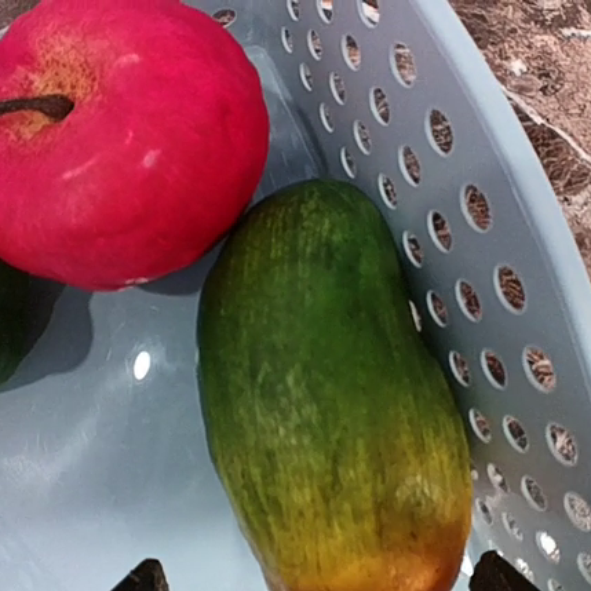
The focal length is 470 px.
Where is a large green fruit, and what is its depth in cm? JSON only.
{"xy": [339, 447], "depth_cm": 8.7}
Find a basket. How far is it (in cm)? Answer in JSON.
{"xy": [26, 495], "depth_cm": 12.8}
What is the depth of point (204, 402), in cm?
9.8
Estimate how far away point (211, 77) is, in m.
0.08
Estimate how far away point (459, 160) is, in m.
0.07
